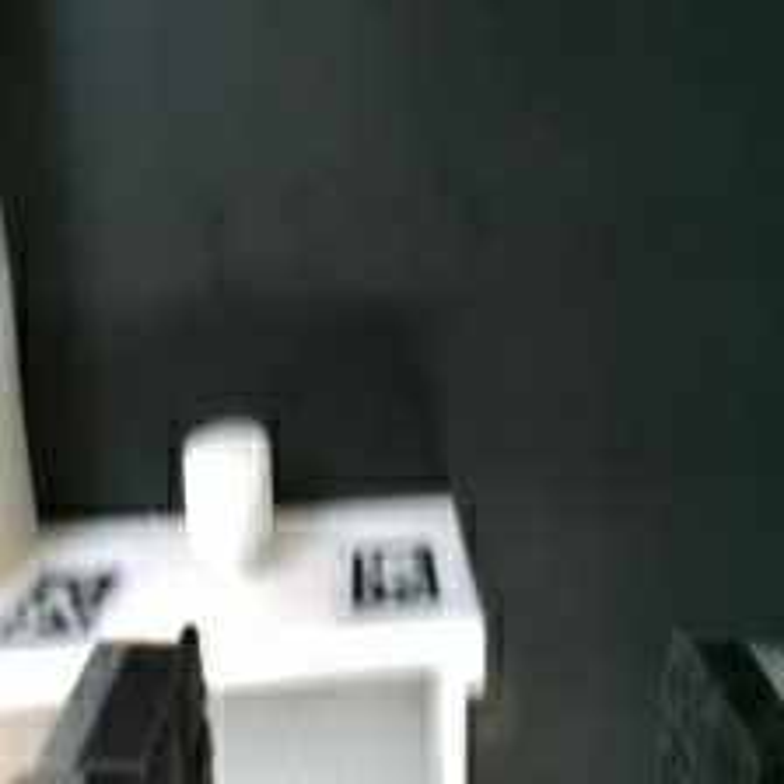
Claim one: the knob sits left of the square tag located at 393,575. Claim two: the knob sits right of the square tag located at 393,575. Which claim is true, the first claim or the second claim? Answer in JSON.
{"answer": "the first claim"}
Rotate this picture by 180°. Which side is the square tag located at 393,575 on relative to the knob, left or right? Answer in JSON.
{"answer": "left"}
